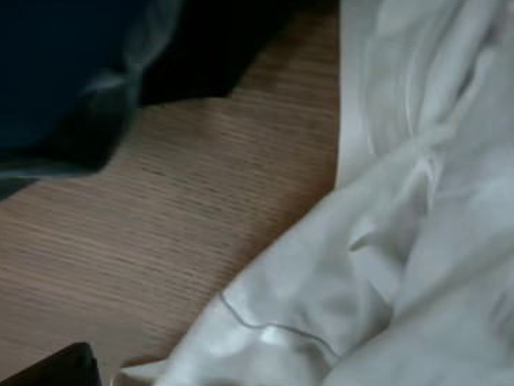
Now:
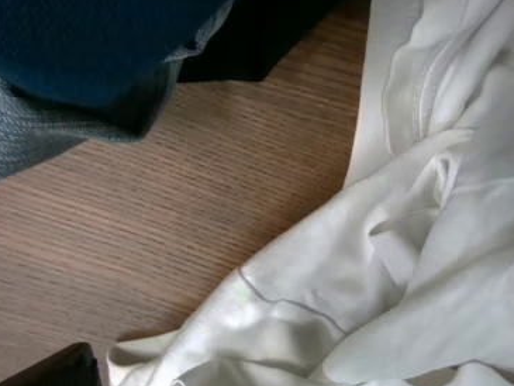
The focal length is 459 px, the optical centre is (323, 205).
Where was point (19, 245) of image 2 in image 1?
[25, 280]
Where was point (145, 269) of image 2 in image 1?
[147, 299]
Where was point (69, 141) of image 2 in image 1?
[15, 182]
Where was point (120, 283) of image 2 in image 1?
[124, 314]
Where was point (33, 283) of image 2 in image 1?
[43, 317]
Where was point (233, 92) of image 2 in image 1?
[210, 109]
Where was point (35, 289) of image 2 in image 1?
[46, 322]
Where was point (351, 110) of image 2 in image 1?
[337, 116]
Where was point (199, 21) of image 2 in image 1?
[113, 46]
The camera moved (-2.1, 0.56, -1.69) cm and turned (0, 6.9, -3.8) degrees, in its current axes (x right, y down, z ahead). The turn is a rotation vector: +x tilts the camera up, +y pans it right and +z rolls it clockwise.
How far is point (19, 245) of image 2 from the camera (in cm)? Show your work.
In image 1: (25, 280)
Lens distortion: small
With the camera's turn undone = (25, 280) rotated by (0, -6.9, 3.8) degrees = (-66, 263)
Disparity in x = -66 - 19 = -85 px
Pixels from centre = -66 - 323 = -389 px
Depth = (focal length × move right - pixels from centre × move ahead) / disparity = (459 × (-2.1) - (-389) × (-1.69)) / (-85) = (-963.9 - 657.41) / (-85) = -1621.31 / (-85) = 19.1 cm
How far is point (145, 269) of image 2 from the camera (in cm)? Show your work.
In image 1: (147, 299)
Lens distortion: small
With the camera's turn undone = (147, 299) rotated by (0, -6.9, 3.8) degrees = (74, 290)
Disparity in x = 74 - 145 = -71 px
Pixels from centre = 74 - 323 = -249 px
Depth = (focal length × move right - pixels from centre × move ahead) / disparity = (459 × (-2.1) - (-249) × (-1.69)) / (-71) = (-963.9 - 420.81) / (-71) = -1384.71 / (-71) = 19.5 cm
